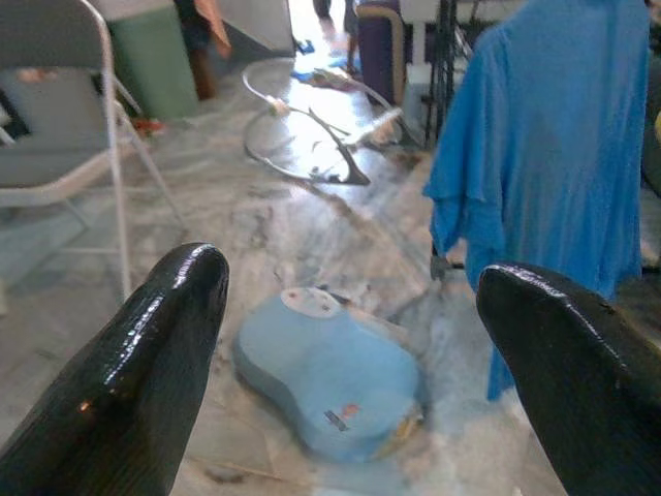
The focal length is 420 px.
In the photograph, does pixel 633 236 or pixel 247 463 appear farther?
pixel 247 463

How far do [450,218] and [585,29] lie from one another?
268mm

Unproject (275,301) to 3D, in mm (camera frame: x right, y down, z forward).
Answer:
(-146, 141, 1066)

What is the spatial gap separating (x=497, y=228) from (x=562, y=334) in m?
0.445

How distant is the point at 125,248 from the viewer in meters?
1.131

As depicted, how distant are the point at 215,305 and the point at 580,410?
0.240 feet

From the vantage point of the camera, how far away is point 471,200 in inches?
18.17

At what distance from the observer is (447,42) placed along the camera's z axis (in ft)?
3.409

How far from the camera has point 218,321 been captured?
3.83 inches

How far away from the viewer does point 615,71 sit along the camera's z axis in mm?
548

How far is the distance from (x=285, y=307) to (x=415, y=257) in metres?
0.443

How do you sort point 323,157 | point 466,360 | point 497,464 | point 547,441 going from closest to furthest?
point 547,441
point 497,464
point 466,360
point 323,157

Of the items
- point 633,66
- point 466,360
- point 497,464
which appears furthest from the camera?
point 466,360

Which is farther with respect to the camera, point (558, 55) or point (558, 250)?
point (558, 250)

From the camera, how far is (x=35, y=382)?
103.0 centimetres

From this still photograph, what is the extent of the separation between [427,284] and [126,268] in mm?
834

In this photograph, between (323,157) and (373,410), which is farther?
(323,157)

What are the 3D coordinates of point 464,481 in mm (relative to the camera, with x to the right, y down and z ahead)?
(249, 442, 774)

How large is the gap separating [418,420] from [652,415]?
0.857 m

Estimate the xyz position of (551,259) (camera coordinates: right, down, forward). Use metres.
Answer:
(0.314, 0.020, 0.592)

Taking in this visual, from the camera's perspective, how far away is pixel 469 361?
3.177ft

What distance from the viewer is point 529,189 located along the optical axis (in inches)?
20.18

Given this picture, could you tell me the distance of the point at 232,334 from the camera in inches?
43.10
